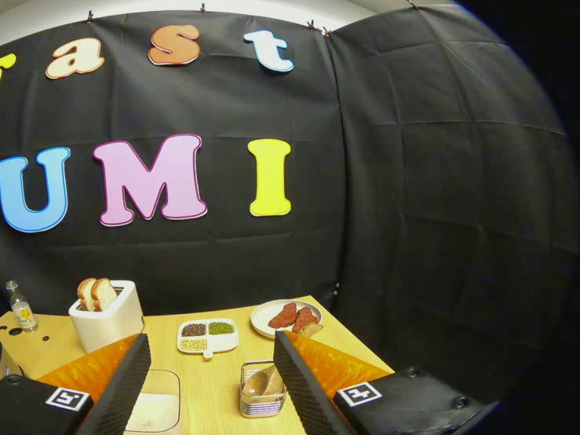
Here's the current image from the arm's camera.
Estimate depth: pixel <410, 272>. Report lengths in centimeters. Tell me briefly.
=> Somewhere near 90 centimetres.
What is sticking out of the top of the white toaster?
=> Slices of bread
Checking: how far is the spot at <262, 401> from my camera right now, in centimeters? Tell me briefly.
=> 31 centimetres from the camera.
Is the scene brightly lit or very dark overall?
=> Brightly lit
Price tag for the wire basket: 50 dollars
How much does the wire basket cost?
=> 50 dollars
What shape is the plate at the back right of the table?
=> The plate is round.
